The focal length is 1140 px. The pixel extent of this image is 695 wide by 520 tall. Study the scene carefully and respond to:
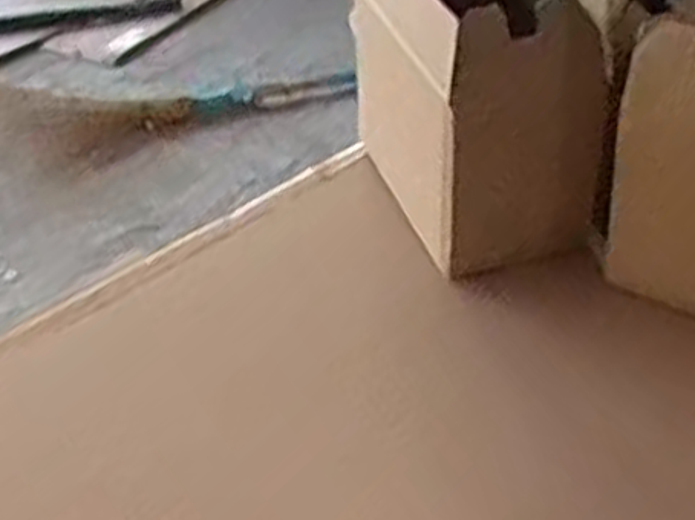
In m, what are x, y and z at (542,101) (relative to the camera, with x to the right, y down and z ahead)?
(0.150, -0.122, 0.869)

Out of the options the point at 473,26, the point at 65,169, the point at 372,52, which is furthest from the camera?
the point at 65,169

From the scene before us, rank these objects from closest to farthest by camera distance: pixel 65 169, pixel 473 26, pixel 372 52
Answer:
1. pixel 473 26
2. pixel 372 52
3. pixel 65 169

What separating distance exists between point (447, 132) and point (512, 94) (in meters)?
0.060

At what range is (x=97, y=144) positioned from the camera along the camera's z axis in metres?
2.704

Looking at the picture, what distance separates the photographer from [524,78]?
0.862 meters

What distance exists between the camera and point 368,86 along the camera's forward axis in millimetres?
1027

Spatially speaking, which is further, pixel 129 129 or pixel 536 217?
pixel 129 129

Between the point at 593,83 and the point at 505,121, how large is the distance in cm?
7.2

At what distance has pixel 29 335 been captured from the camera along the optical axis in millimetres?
879

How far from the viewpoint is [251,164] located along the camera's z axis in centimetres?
275.3

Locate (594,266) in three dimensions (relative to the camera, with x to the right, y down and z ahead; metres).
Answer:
(0.200, 0.006, 0.917)

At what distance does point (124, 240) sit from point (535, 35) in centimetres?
191.1

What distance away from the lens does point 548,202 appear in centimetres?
90.1

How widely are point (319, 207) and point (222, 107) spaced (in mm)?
2037

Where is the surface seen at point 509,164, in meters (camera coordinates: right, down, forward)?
(0.126, -0.075, 0.886)

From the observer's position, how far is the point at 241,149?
2820mm

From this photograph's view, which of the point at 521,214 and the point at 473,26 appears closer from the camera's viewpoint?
the point at 473,26

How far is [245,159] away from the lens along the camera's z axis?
2.777 meters

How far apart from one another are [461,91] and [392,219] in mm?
156

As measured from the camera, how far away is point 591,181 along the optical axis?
891 mm

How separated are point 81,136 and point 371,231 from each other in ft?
6.092

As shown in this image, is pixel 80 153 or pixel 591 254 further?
pixel 80 153
